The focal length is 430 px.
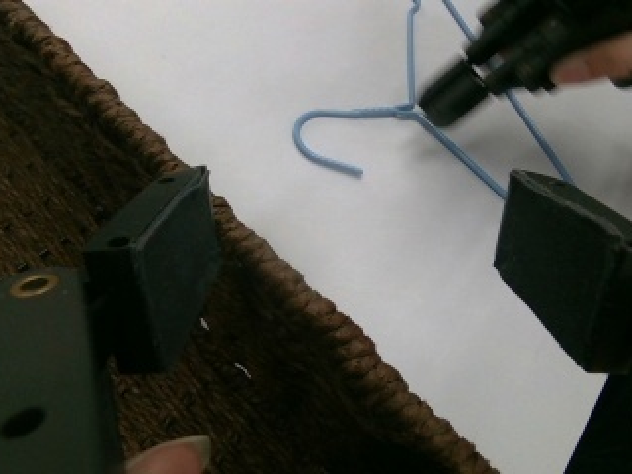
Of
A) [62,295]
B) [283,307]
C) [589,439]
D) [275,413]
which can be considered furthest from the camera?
[589,439]

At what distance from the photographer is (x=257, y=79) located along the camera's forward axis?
12.07 inches

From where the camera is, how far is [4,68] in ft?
0.595

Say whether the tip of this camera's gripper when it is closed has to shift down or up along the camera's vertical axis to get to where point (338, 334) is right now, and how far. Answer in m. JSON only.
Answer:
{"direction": "down", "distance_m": 0.027}

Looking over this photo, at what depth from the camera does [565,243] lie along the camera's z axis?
8.5 cm

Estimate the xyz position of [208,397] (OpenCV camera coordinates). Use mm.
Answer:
(-48, 72, 192)

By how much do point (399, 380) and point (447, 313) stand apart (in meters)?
0.157

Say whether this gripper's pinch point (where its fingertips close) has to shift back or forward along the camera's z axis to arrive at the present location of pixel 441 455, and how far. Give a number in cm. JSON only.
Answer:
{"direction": "back", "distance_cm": 1.9}

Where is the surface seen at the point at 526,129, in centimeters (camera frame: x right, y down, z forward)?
(17.1, -8.7, 33.9)

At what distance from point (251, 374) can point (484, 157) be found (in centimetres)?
23.2

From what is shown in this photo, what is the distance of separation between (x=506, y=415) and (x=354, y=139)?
19.2 centimetres

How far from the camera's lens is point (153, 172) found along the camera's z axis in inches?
4.63

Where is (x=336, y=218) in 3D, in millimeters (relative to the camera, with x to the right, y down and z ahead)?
(13, -11, 259)

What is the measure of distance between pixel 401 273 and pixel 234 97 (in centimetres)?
16.3

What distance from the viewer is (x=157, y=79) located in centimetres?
28.8

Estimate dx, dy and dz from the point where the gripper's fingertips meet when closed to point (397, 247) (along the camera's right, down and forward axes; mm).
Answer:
(40, 11, 149)

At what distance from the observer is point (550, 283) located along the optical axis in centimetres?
9.0

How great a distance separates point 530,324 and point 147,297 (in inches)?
9.25

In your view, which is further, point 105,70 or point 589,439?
point 105,70

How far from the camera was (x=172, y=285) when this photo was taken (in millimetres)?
85

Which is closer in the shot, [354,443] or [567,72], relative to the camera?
[354,443]

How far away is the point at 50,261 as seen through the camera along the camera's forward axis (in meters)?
0.211

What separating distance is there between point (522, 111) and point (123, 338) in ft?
1.193

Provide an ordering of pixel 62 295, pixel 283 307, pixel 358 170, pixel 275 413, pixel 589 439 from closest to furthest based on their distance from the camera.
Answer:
pixel 62 295 → pixel 283 307 → pixel 275 413 → pixel 589 439 → pixel 358 170

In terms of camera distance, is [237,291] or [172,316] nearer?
[172,316]

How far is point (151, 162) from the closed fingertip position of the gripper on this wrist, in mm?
56

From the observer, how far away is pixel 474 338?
235mm
